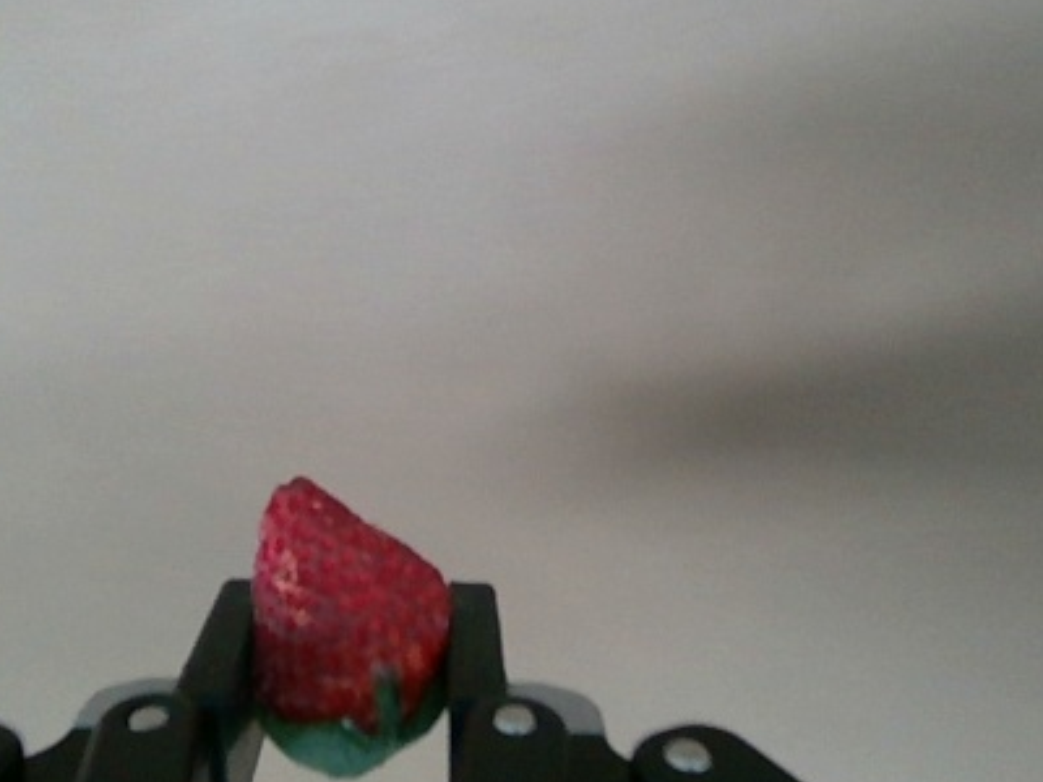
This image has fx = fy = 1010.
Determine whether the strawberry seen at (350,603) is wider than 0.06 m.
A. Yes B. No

B

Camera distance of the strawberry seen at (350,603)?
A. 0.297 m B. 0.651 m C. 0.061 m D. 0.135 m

D

